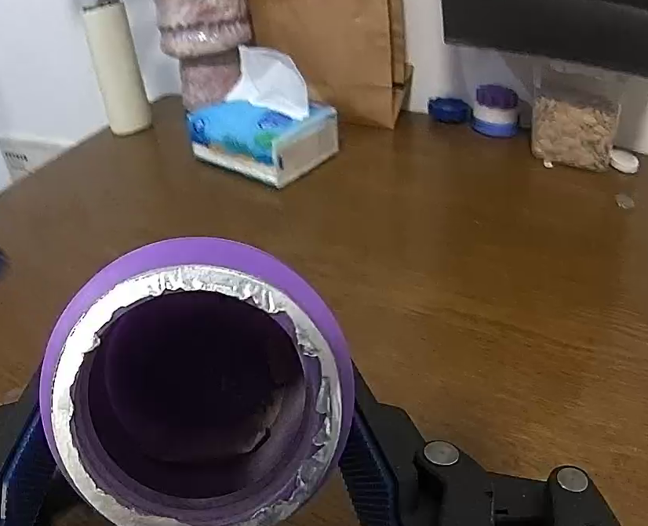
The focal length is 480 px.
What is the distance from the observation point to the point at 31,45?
86.4 centimetres

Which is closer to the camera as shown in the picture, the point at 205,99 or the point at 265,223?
the point at 265,223

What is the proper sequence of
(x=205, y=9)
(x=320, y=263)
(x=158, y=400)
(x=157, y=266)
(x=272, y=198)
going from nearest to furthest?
(x=157, y=266)
(x=158, y=400)
(x=320, y=263)
(x=272, y=198)
(x=205, y=9)

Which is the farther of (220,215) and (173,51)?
(173,51)

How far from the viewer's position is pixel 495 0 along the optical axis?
395mm

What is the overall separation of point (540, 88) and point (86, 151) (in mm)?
579

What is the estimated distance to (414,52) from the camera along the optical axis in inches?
22.99

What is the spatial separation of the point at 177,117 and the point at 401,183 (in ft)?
1.210

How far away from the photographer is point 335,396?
8.1 centimetres

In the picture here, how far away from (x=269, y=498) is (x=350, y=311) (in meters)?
0.254

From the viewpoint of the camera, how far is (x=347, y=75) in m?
0.561

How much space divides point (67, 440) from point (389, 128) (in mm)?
557

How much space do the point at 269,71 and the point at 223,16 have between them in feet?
0.532

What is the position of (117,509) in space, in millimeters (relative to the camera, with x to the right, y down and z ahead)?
(-32, 42, 68)

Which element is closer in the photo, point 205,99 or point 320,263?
point 320,263

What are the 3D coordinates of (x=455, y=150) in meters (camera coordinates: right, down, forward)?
(0.152, -0.121, 0.521)

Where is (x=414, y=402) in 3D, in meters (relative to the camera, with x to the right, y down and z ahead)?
(0.055, 0.080, 0.269)

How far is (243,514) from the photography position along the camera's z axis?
75mm

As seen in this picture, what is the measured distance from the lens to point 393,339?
308 mm

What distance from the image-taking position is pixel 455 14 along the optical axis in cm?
42.5

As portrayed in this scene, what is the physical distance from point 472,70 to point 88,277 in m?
0.512

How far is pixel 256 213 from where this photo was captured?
1.423 feet

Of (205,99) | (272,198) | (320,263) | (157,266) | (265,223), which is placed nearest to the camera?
(157,266)
